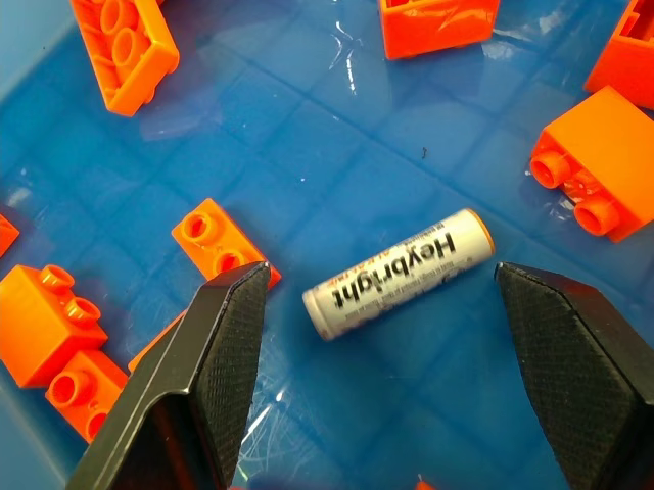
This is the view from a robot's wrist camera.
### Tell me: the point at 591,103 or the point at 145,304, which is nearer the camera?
point at 591,103

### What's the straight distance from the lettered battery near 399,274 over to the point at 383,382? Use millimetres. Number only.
28

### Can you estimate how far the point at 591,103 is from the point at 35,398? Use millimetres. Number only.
176

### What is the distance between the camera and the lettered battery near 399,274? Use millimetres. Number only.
101

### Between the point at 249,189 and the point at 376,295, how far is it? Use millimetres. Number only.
55

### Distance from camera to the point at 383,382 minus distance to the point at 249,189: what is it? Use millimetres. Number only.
-27

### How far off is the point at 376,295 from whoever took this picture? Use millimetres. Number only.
101

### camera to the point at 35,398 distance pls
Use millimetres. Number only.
122

